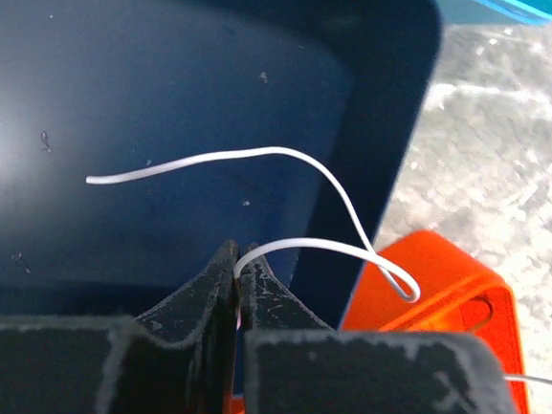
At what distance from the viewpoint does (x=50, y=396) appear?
30mm

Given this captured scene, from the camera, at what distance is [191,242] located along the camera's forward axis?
8.30 inches

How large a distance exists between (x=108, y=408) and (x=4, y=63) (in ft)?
0.562

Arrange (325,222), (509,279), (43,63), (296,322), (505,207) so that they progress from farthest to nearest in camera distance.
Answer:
1. (509,279)
2. (505,207)
3. (325,222)
4. (43,63)
5. (296,322)

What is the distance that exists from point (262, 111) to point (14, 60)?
0.105 metres

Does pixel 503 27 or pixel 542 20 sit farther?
pixel 503 27

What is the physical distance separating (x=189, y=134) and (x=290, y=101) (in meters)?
0.051

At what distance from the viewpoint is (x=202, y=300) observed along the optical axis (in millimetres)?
89

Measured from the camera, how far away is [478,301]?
0.261 metres

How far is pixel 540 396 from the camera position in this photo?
0.401 meters

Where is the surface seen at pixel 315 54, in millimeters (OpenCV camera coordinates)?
(18, -73, 195)

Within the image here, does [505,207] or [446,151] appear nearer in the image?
[446,151]

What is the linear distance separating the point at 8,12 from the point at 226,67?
8.7 centimetres

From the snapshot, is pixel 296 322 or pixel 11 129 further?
pixel 11 129

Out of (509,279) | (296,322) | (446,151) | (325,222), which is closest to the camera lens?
(296,322)

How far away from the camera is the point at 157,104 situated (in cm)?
17.9

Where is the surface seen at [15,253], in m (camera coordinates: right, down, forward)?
(-0.119, 0.021, 0.183)

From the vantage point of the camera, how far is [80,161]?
17.8 centimetres

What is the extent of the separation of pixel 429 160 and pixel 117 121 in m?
0.174

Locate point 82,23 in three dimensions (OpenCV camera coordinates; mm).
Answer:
(-77, -73, 158)

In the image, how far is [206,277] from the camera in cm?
10.5

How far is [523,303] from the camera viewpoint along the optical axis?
33.4 cm

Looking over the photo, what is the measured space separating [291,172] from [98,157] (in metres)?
0.094
